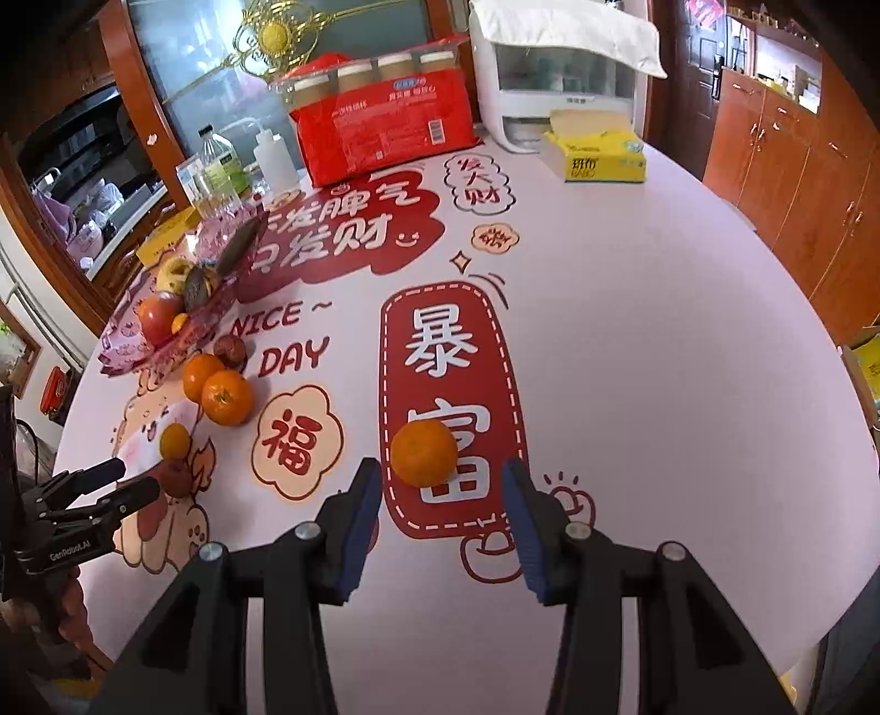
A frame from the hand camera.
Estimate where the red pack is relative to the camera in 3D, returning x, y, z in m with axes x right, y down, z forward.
[-0.087, -0.388, 0.407]

